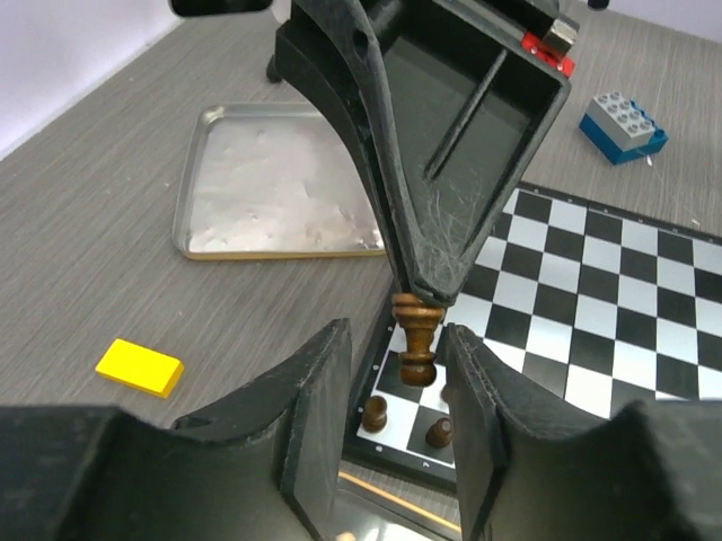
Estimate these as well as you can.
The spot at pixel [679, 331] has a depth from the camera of 36 cm.
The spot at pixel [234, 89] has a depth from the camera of 53 cm.
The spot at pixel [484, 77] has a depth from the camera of 15 cm.
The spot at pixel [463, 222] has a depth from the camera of 14 cm.
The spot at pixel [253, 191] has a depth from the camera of 45 cm.
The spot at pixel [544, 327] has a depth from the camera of 36 cm.
